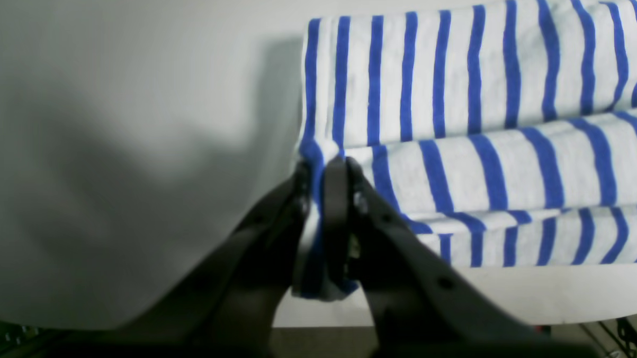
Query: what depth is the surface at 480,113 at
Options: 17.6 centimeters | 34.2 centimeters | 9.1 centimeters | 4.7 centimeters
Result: 17.6 centimeters
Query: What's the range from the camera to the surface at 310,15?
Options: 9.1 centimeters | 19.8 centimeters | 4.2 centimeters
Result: 19.8 centimeters
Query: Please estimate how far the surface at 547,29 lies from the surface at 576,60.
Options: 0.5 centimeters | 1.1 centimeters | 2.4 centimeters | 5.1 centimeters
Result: 2.4 centimeters
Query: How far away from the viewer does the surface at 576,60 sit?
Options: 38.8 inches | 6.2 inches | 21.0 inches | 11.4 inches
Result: 6.2 inches
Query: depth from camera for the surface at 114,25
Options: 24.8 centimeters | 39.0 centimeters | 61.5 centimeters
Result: 24.8 centimeters
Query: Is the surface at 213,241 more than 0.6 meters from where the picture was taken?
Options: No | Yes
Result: No
